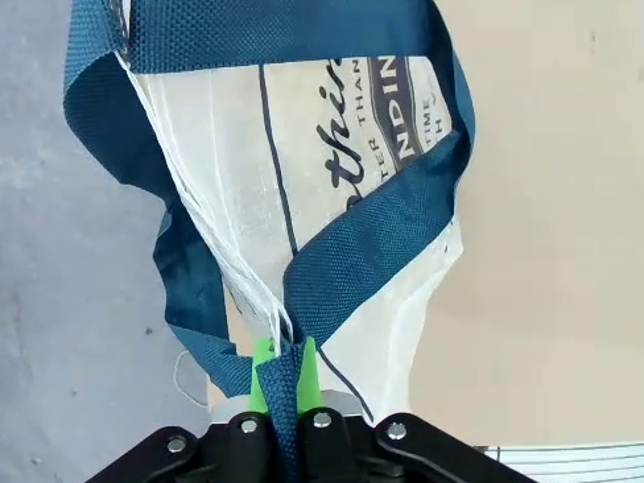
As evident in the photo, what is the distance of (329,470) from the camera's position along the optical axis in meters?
0.088

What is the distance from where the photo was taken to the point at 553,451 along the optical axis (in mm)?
663

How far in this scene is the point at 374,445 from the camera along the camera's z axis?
0.337 ft

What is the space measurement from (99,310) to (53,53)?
877 mm

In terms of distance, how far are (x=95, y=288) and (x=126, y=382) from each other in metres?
0.393

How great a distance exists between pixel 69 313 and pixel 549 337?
159.6 cm

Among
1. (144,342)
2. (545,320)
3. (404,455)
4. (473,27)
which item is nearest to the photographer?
(404,455)

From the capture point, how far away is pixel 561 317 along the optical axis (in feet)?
1.393

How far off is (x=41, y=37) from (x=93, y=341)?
1067mm

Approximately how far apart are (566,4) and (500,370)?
1.143 feet

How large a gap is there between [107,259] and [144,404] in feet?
1.975

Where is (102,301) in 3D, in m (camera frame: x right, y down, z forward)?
(-0.750, 0.206, 1.511)

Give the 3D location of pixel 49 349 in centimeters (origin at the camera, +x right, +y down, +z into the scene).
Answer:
(-105.5, 41.9, 161.7)

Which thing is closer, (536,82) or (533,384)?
(536,82)

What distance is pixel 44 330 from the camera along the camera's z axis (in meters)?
1.585

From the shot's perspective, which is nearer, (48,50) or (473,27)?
(473,27)

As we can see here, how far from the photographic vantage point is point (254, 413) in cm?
11.0

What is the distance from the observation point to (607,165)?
371 mm

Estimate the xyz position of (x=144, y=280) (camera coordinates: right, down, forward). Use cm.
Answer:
(-57.1, 12.5, 146.5)

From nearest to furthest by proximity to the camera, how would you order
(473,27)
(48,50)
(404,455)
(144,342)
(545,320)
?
(404,455) < (473,27) < (545,320) < (48,50) < (144,342)

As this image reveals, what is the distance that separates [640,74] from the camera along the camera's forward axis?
1.114 ft

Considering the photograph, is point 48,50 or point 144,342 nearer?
point 48,50

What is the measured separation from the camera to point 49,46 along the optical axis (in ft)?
4.009
